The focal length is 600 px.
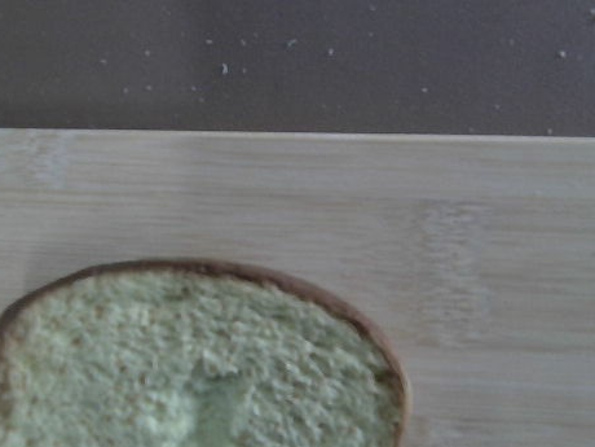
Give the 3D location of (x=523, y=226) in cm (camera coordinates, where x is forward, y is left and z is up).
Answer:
(15.7, -5.9, -0.1)

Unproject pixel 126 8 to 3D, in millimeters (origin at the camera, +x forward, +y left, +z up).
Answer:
(180, 51, 64)

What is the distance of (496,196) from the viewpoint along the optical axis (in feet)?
0.52

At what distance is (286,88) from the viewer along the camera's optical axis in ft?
0.58

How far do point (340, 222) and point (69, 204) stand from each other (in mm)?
75

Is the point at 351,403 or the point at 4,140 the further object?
the point at 4,140

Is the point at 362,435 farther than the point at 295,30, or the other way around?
the point at 295,30

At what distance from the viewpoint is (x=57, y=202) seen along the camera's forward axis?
0.543ft

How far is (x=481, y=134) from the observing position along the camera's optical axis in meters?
0.17

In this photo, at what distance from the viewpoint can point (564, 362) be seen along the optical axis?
0.515 ft

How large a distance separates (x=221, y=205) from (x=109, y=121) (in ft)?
0.16

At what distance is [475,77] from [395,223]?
0.05 m

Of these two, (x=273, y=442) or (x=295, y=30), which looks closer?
(x=273, y=442)

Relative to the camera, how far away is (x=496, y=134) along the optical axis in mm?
172

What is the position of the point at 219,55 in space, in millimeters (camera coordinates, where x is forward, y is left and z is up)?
(178, 23, 49)

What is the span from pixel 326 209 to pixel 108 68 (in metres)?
0.08

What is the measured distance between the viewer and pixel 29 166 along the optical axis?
16.6cm

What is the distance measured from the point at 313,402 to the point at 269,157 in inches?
2.56

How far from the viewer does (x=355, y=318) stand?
0.14 metres

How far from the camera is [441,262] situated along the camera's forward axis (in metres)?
0.16

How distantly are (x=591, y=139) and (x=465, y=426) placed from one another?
8.3 centimetres
